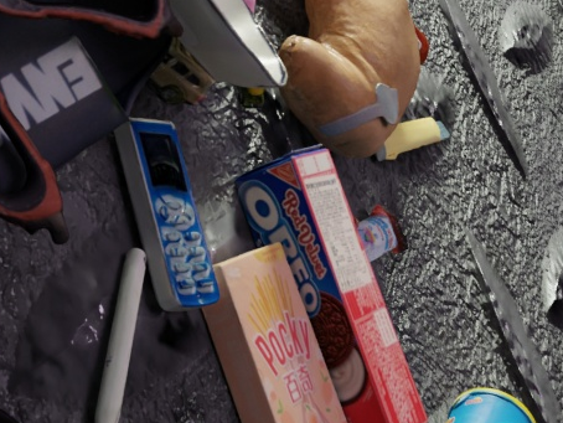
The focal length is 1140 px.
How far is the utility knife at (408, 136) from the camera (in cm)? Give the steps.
Opposite edges: (374, 155), (446, 127)
Real span across the line of sight ≈ 7.3 cm
Span in the image = √((446 − 374)² + (155 − 127)²) = 77 px
Distance from the camera = focal length × real span ÷ span in the image = 1140 × 7.3 ÷ 77 = 108.1 cm
